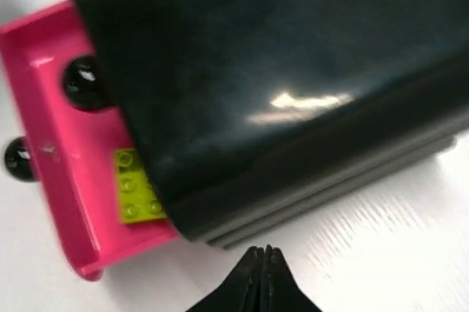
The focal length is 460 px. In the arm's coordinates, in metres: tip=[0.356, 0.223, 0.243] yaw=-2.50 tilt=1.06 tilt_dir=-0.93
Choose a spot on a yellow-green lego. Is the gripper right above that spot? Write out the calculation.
Yellow-green lego: pixel (138, 203)
Going straight down, the gripper lands at: (276, 276)
Error right in the image ≈ -0.085 m
Error up in the image ≈ 0.043 m
Image right, in the arm's axes = (cos(yaw), sin(yaw)) = (cos(-2.50), sin(-2.50)) = (-0.801, -0.598)
Image up, in the arm's axes = (-sin(yaw), cos(yaw)) = (0.598, -0.801)
Move = error right × image right + error up × image up = -0.085 × (-0.801, -0.598) + 0.043 × (0.598, -0.801) = (0.094, 0.016) m
New position = tip + move = (0.356, 0.223) + (0.094, 0.016) = (0.450, 0.239) m
Length of the move = √(0.094² + 0.016²) = 0.095 m
Lined up (within 0.02 m)? 0.095 ≥ 0.02, so no
